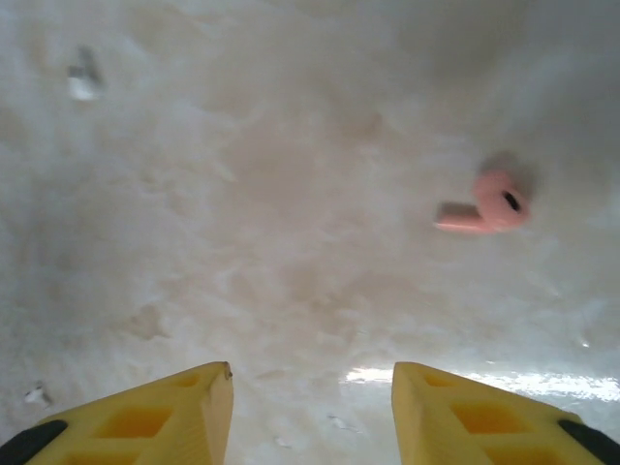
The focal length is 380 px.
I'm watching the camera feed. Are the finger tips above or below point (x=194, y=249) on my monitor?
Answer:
Below
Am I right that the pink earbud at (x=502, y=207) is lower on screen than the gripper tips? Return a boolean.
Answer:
False
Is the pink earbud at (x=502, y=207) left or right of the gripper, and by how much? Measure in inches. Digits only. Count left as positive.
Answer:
-2.6
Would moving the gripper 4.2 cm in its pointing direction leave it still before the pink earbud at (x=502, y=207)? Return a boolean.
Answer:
True
